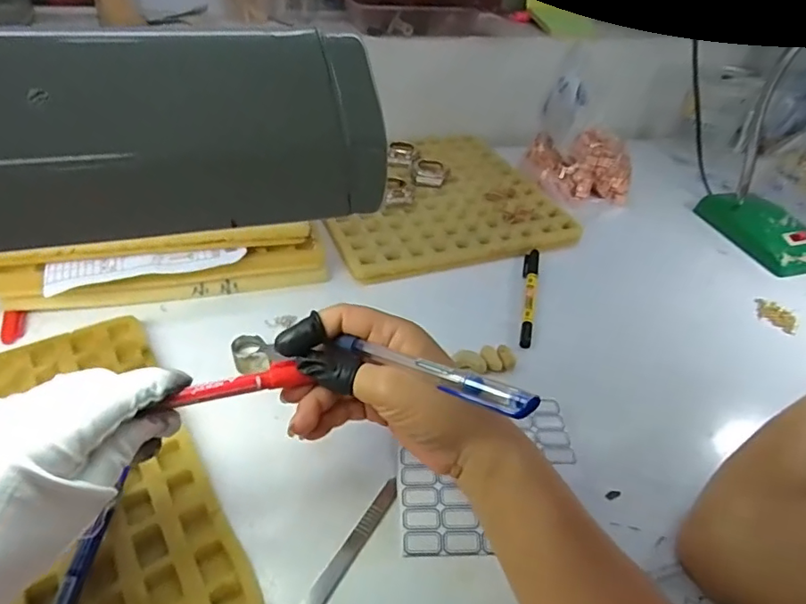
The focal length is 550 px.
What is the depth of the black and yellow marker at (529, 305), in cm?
51.8
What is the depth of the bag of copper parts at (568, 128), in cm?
64.3
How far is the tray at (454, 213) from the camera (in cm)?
62.3
